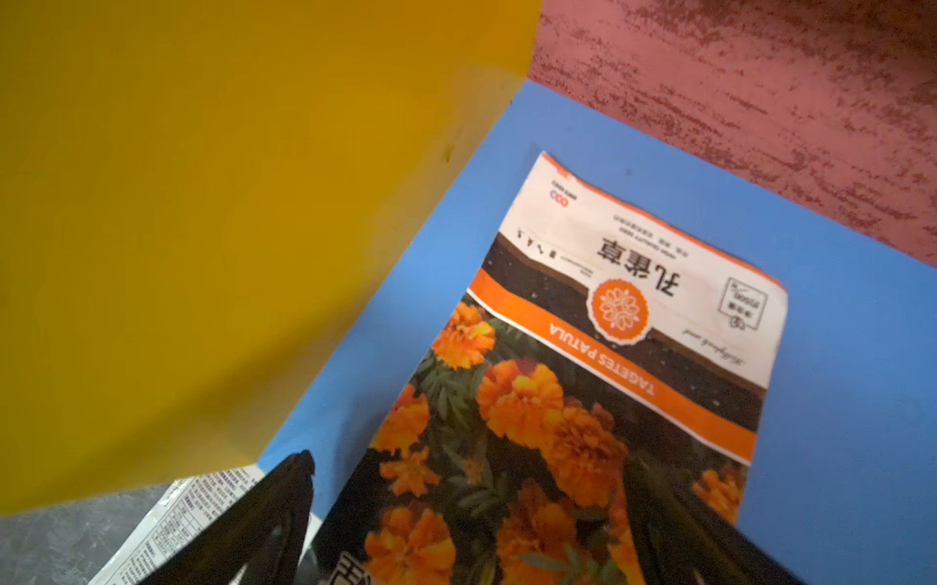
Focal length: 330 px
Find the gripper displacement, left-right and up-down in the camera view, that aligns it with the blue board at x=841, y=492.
Right by 12.3 cm, then down by 1.6 cm
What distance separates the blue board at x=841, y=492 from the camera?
10.7 cm
